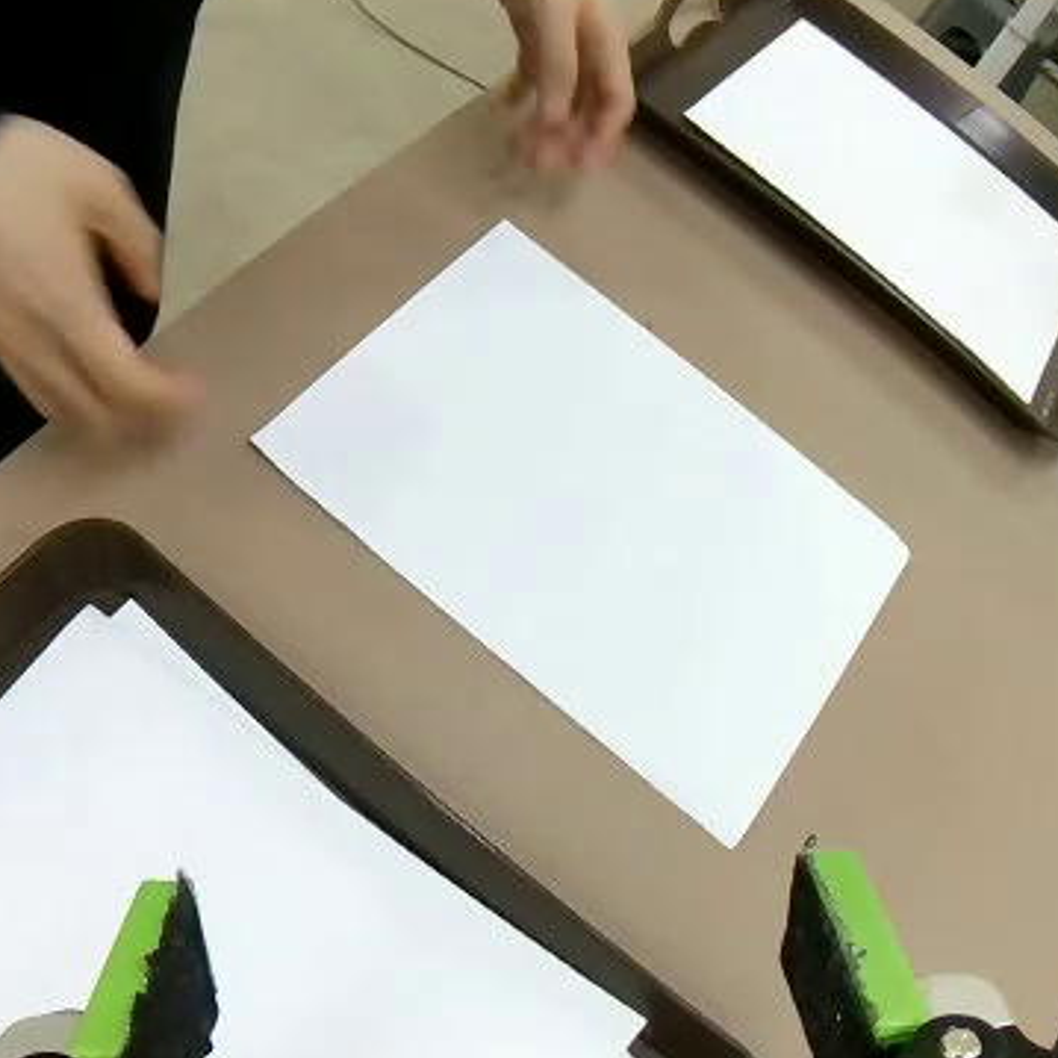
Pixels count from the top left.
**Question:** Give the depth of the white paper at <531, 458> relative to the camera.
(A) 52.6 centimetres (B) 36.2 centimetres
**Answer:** A

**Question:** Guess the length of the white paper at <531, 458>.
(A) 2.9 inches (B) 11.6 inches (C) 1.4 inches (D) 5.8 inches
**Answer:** B

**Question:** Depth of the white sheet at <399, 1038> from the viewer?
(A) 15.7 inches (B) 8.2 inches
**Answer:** A

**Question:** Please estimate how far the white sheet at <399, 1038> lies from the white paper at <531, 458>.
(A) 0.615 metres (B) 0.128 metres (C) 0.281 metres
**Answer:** C

